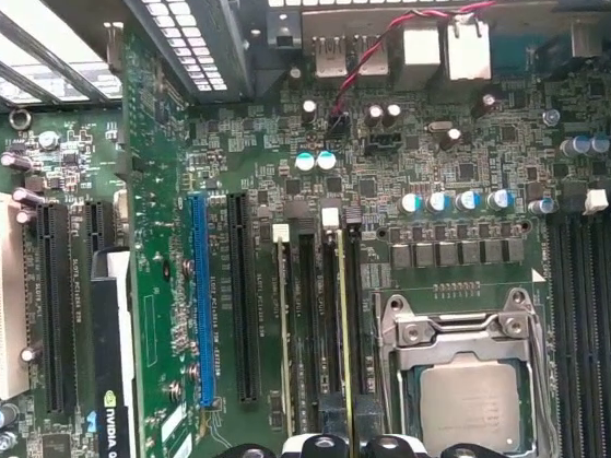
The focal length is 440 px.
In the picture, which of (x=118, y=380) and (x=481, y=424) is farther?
(x=481, y=424)

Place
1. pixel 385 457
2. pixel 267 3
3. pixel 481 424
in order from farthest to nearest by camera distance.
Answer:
1. pixel 481 424
2. pixel 267 3
3. pixel 385 457

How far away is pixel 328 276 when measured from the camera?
190 millimetres

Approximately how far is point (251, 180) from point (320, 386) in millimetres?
96

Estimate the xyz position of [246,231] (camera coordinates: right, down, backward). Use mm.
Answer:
(-25, 1, -186)

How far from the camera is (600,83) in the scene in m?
0.199

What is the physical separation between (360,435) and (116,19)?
0.471 feet

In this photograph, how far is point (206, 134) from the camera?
0.199 meters

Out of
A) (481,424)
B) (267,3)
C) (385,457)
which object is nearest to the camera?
(385,457)

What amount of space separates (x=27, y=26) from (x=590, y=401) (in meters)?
0.259

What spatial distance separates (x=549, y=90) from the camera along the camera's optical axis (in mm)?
199

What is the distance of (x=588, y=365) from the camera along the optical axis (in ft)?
0.616

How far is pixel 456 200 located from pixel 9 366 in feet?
0.665

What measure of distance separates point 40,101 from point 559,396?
264mm

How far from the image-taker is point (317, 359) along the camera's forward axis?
0.188m

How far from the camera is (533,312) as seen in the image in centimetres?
19.1

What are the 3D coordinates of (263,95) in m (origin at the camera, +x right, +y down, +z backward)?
(-0.019, -0.061, -0.201)

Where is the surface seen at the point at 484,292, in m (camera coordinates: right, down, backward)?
(0.081, 0.029, -0.192)

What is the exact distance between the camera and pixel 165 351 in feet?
0.466

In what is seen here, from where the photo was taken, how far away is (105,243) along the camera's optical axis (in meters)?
0.188

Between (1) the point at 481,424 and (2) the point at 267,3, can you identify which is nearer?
(2) the point at 267,3

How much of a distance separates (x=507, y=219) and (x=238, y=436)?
0.513 feet
